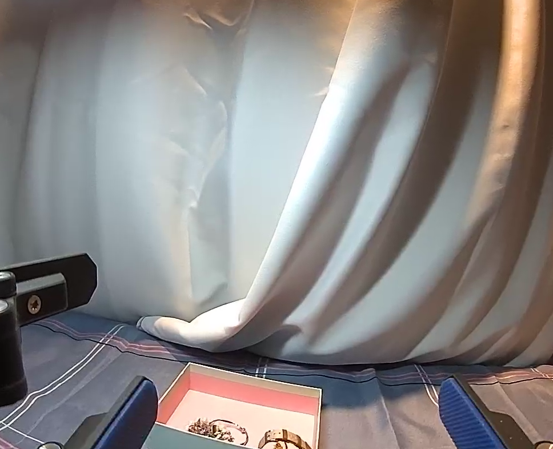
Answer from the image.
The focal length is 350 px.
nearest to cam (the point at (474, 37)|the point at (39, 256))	point at (474, 37)
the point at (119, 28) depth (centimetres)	45.5
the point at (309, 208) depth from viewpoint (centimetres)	42.3
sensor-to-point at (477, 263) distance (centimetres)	50.9
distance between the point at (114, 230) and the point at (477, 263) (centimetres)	62.1
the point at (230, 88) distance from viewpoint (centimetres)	52.6
